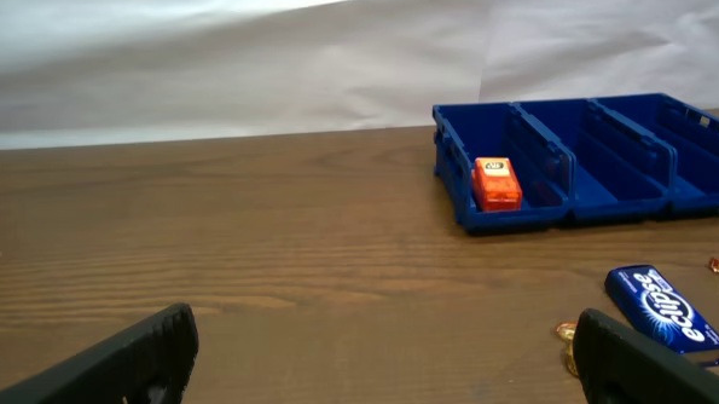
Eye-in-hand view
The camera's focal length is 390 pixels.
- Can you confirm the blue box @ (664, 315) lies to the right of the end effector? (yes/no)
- yes
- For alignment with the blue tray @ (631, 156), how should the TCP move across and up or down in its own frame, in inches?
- 10 in to the right and 3 in down
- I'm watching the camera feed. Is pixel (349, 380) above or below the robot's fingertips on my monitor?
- below
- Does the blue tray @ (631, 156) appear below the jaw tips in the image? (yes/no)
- no
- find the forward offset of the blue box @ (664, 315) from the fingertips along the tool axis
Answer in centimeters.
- about 15 cm
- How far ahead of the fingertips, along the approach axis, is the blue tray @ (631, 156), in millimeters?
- about 326 mm
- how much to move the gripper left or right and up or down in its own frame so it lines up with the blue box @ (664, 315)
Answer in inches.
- 8 in to the right and 5 in down
